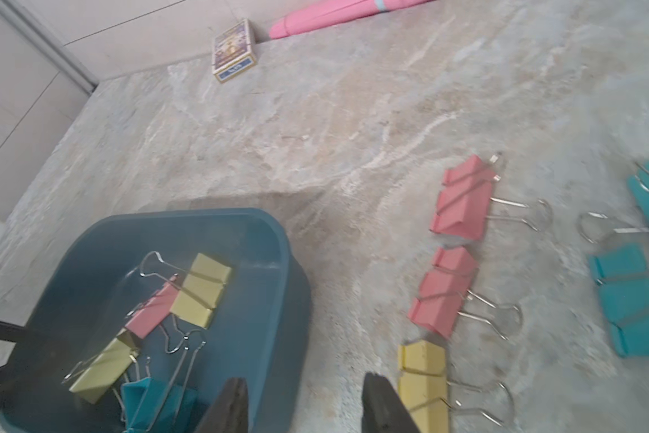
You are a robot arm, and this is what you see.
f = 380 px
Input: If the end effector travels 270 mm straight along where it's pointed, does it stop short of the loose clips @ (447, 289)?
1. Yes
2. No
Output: 2
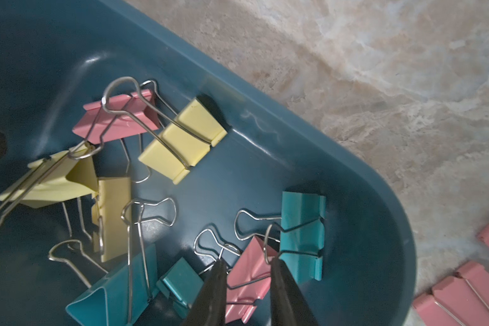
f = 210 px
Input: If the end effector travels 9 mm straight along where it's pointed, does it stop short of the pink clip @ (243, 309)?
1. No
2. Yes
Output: 2
